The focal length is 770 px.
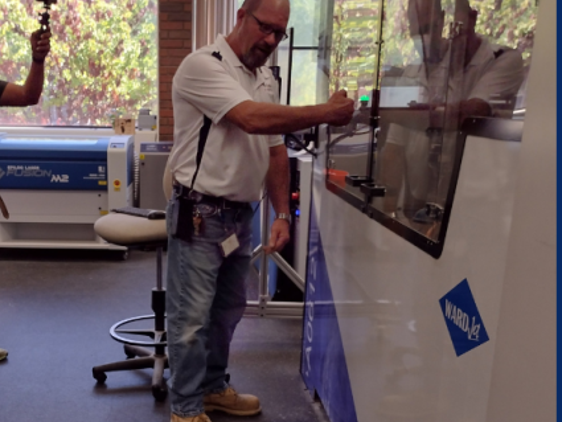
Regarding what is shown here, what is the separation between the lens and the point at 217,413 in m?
2.82

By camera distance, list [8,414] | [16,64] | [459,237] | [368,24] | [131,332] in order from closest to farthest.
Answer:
[459,237] < [368,24] < [8,414] < [131,332] < [16,64]

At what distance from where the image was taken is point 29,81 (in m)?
2.97

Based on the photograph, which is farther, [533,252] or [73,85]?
[73,85]

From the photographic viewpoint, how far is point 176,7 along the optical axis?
6172 millimetres

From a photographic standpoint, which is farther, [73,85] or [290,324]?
[73,85]

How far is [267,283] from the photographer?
162 inches

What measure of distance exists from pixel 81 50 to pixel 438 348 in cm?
583

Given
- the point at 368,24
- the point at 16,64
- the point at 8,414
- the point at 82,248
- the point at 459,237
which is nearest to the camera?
the point at 459,237

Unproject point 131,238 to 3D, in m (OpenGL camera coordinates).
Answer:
(-0.58, -0.11, -2.97)

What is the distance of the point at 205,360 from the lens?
8.34ft

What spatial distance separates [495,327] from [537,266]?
0.30 m

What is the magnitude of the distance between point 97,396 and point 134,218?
0.73 m

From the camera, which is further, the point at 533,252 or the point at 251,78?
the point at 251,78

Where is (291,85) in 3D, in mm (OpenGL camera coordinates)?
(41, 551, -3510)

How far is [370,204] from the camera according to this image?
2.07 metres

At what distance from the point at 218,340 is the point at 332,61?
42.5 inches

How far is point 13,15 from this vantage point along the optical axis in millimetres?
6591

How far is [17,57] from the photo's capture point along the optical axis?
6.61 metres

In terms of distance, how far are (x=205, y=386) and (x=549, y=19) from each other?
2100mm

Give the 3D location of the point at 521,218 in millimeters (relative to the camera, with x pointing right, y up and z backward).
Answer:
(304, -13, -1029)

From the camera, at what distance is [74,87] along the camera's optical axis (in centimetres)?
669

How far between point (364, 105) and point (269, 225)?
1.99 metres
